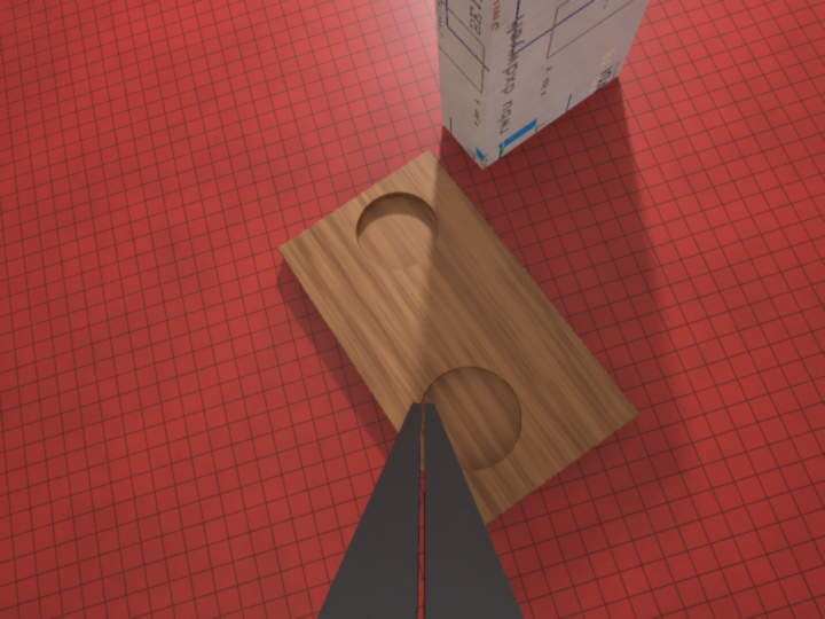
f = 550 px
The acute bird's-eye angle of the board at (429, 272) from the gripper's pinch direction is 55°.
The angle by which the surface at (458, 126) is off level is 90°.
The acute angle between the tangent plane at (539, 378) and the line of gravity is 90°.
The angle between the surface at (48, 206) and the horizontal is 0°.
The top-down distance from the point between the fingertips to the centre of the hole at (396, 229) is 9.6 cm.
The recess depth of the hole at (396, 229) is 0.6 cm.
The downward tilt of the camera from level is 74°.
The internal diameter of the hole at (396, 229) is 3.8 cm.
